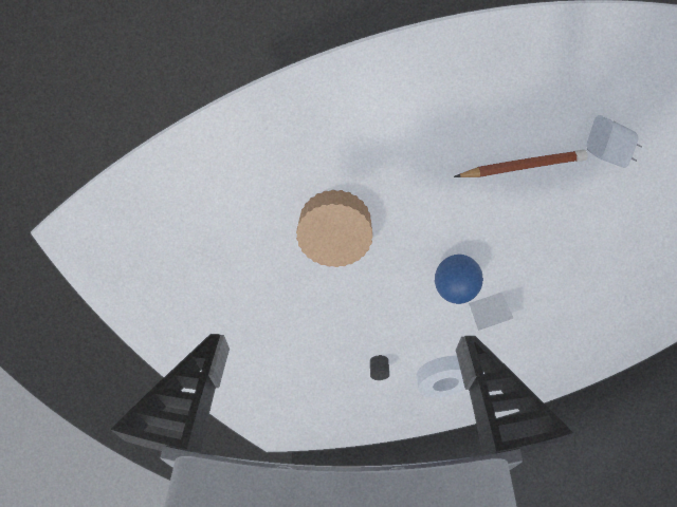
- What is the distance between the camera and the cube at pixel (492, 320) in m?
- 0.27 meters
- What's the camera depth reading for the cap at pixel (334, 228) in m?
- 0.22 meters
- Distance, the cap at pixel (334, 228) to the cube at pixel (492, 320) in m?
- 0.17 meters
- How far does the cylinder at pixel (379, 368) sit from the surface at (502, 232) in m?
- 0.19 meters
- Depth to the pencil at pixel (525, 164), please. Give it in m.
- 0.20 meters
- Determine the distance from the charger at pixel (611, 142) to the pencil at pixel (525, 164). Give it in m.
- 0.07 meters
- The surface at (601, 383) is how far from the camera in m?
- 0.51 meters
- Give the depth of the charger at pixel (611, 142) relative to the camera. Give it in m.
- 0.16 meters
